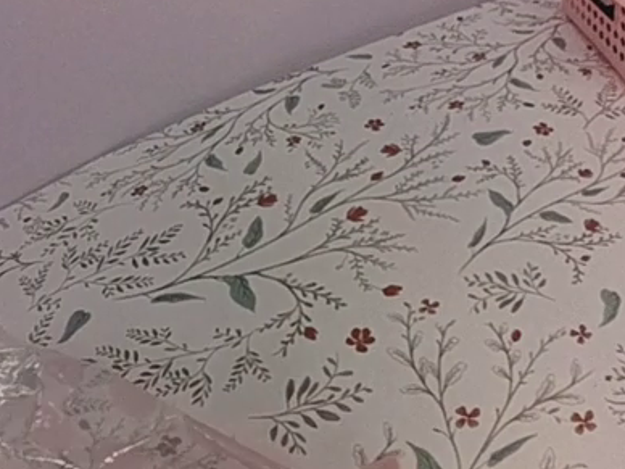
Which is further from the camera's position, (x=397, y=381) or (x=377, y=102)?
(x=377, y=102)

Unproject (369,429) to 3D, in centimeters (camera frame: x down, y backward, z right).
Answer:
(10.3, -27.7, 3.0)

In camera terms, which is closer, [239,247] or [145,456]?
[145,456]

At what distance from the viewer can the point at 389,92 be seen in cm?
49.3

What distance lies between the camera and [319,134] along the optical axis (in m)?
0.469

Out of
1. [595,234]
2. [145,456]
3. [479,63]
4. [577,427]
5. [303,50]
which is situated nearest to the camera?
[577,427]

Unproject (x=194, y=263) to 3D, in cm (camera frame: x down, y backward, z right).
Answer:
(2.1, -39.2, -8.6)

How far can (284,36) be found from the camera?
54.4cm

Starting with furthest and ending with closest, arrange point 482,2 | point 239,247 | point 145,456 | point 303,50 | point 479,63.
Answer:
1. point 482,2
2. point 303,50
3. point 479,63
4. point 239,247
5. point 145,456

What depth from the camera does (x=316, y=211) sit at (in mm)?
402

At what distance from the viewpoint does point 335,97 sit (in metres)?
0.506

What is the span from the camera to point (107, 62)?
480 millimetres

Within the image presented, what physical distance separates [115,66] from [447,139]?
1.028 feet

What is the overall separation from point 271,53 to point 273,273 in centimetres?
27.9

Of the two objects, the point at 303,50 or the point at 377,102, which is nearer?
the point at 377,102

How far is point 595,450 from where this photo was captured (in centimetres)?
23.9

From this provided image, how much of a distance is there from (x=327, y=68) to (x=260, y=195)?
0.194 meters

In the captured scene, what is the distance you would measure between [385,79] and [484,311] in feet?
0.913

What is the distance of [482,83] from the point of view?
1.562ft

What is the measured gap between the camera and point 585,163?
377mm

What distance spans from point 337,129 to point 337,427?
269 mm

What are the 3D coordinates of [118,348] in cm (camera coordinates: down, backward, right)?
(7.7, -35.0, -13.1)

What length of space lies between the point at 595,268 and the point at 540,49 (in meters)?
0.283
